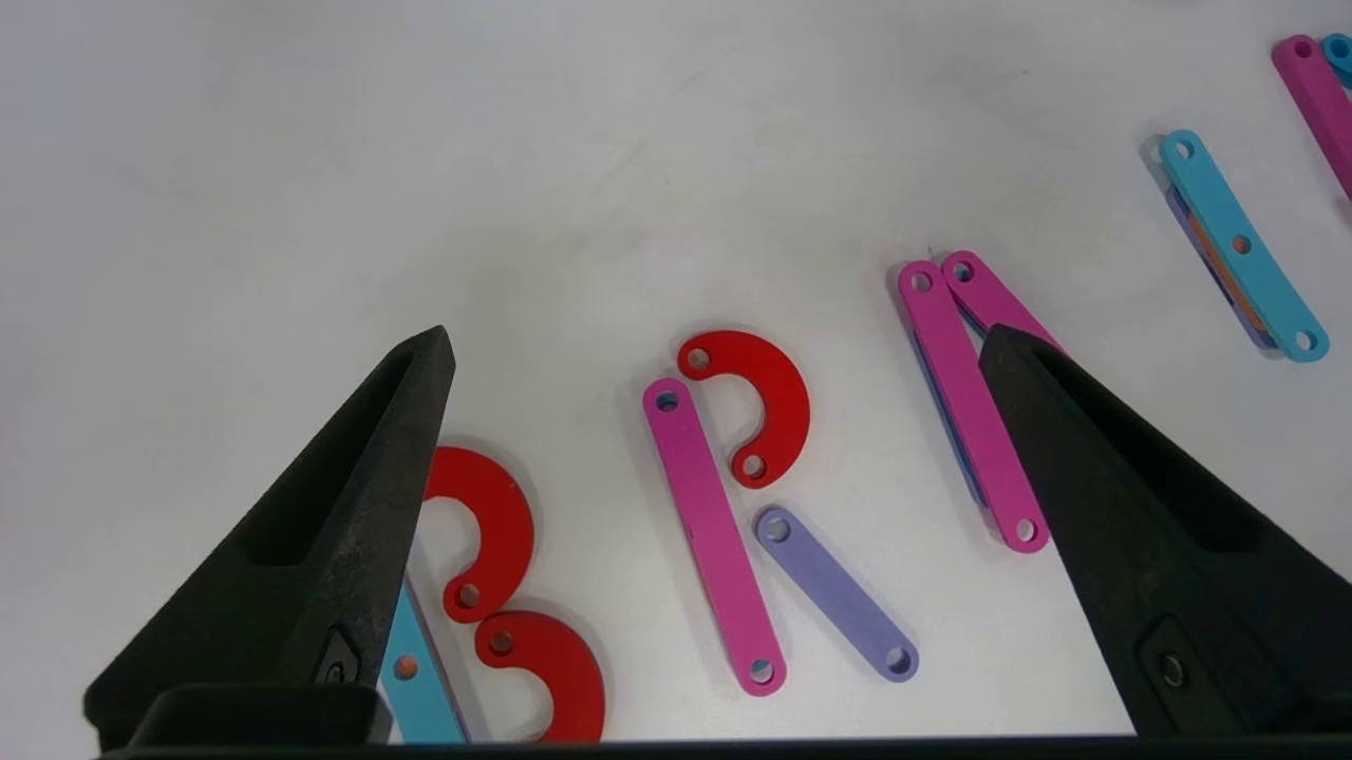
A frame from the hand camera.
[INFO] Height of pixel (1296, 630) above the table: 8.8 inches
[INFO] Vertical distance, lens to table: 11.3 inches
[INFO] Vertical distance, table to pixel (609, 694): 0.0 inches
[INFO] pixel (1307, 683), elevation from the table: 8.9 inches
